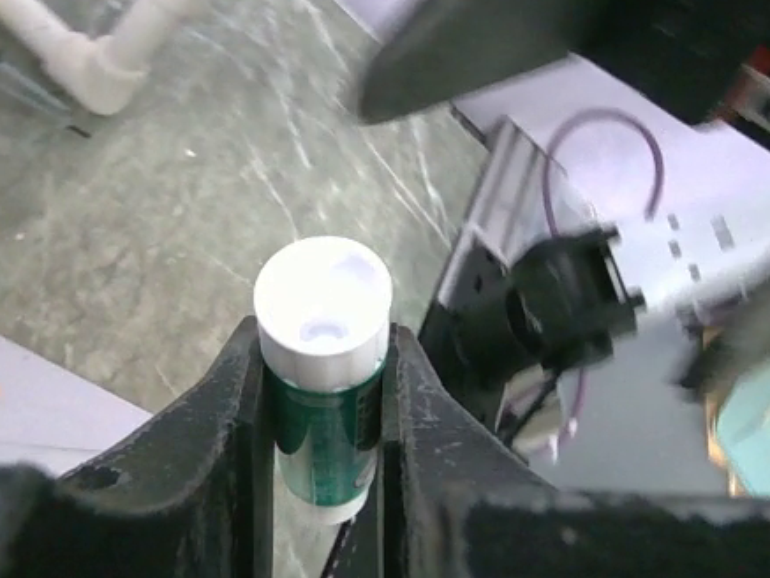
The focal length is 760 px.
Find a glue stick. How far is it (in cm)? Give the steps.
Pixel: (323, 289)
Edges: (266, 380), (379, 380)
Size in the image = 379 - 266 = 113 px
True size ~ 1.6 cm
Depth = focal length * true size / size in the image = 760 * 1.6 / 113 = 10.8 cm
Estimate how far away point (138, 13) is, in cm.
41.4
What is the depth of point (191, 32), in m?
0.570
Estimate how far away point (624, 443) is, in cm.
67.3
